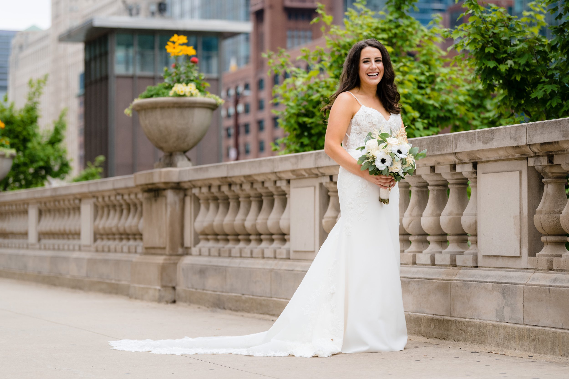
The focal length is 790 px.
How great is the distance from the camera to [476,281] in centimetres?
586

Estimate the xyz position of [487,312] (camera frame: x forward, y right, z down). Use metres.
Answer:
(5.73, 1.47, 0.89)

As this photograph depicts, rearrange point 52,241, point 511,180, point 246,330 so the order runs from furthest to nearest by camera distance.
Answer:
point 52,241
point 246,330
point 511,180

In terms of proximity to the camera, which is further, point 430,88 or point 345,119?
point 430,88

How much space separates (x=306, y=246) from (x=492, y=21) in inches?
148

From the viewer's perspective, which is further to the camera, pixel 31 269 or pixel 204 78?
pixel 31 269

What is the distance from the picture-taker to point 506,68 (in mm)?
8859

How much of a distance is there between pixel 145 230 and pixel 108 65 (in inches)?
1545

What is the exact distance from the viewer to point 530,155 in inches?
217

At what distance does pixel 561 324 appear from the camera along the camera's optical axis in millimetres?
5117

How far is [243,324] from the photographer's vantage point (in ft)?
25.4

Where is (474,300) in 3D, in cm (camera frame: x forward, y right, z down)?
(584, 140, 82)

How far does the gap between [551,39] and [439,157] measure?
12.0ft

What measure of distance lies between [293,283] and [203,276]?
1943 mm

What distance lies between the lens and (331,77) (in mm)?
14211

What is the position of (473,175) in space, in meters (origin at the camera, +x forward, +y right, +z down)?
(6.07, 1.46, -0.11)

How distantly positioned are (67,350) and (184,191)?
14.5 ft

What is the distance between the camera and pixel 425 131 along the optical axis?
545 inches

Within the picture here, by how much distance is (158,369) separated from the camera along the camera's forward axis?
201 inches

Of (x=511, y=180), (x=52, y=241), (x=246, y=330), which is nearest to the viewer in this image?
(x=511, y=180)

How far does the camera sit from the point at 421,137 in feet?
21.3

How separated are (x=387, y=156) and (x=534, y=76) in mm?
4114
